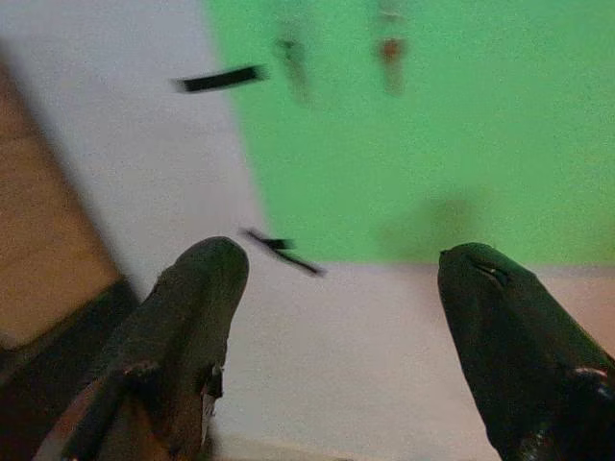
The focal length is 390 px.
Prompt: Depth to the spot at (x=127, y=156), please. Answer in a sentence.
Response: In this image, the depth of the spot at (x=127, y=156) is roughly 46 centimeters.

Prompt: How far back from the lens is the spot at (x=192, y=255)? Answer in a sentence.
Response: From the lens, the spot at (x=192, y=255) is about 9 centimeters away.

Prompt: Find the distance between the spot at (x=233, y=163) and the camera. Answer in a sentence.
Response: Looking through the camera, the spot at (x=233, y=163) is about 41 centimeters away.

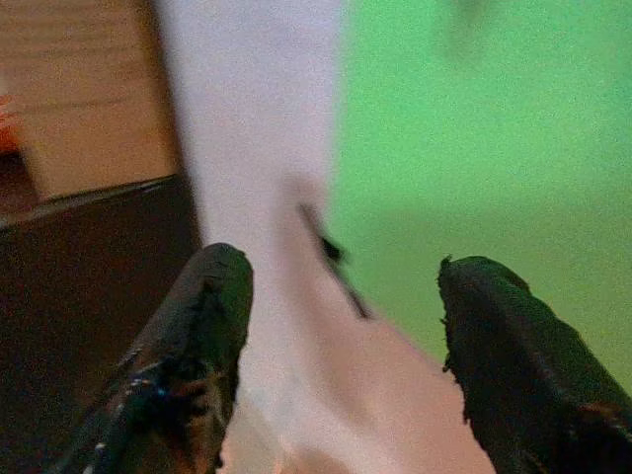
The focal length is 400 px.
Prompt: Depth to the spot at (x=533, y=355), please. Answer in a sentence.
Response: In this image, the depth of the spot at (x=533, y=355) is roughly 6 centimeters.

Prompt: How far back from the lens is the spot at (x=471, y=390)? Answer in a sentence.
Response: From the lens, the spot at (x=471, y=390) is about 8 centimeters away.

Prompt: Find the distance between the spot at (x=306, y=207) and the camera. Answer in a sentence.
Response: Looking through the camera, the spot at (x=306, y=207) is about 41 centimeters away.

